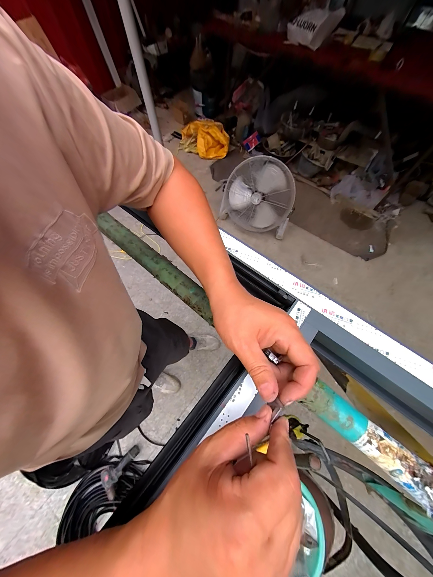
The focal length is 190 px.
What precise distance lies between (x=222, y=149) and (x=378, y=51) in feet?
4.413

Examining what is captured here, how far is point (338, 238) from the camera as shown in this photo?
182.9 centimetres

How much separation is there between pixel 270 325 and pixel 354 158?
2462 millimetres

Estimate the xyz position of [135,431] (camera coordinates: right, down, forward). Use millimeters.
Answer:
(-508, 904, 1204)

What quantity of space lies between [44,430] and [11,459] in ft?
0.102

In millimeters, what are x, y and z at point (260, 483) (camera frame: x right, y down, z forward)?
(31, 137, 134)

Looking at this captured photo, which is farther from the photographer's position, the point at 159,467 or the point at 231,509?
the point at 159,467

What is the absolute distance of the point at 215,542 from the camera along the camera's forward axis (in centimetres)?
12.1

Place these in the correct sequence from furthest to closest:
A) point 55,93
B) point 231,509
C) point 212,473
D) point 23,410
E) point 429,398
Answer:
point 429,398
point 23,410
point 55,93
point 212,473
point 231,509

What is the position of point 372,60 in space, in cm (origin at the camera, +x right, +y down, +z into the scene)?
(110.7, -162.2, 135.7)

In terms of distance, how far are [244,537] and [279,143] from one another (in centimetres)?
266.7

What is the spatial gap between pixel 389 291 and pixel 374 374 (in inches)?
69.03

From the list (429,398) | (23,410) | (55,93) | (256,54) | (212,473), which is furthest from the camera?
(256,54)

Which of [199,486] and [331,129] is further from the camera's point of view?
[331,129]

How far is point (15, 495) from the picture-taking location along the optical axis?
1.096m

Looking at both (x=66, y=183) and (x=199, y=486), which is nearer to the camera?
(x=199, y=486)

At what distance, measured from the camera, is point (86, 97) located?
20.4cm

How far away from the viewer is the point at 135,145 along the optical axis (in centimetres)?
25.5

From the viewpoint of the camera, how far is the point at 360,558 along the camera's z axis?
3.333 feet

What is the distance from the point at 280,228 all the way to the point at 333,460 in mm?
1458

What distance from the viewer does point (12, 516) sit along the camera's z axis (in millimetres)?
1069

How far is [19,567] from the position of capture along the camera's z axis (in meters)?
0.181

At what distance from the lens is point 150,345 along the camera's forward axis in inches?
24.90
